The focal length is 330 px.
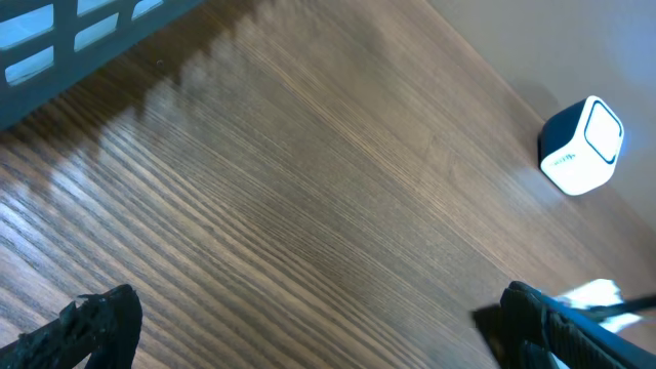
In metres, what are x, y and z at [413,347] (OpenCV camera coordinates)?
(0.061, 0.118, 0.240)

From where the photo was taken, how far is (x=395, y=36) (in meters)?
0.424

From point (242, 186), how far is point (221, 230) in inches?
1.33

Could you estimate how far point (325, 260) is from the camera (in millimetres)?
231

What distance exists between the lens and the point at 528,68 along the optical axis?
554 millimetres

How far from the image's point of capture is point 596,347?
0.062m

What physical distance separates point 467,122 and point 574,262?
232mm

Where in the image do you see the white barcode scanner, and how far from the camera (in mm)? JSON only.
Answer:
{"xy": [582, 146], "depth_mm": 456}

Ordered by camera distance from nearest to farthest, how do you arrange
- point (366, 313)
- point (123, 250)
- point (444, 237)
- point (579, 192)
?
1. point (123, 250)
2. point (366, 313)
3. point (444, 237)
4. point (579, 192)

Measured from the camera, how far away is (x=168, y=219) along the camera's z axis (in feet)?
0.614

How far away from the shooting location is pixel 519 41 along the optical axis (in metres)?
0.532

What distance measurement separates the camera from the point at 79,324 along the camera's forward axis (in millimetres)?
69

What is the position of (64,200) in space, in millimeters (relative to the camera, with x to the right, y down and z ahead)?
(-133, 7, 165)

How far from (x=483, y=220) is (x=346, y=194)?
0.587ft

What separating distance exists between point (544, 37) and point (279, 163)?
509 mm

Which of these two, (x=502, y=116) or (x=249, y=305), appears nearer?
(x=249, y=305)

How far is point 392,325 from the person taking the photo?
0.783ft

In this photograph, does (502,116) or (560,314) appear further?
(502,116)
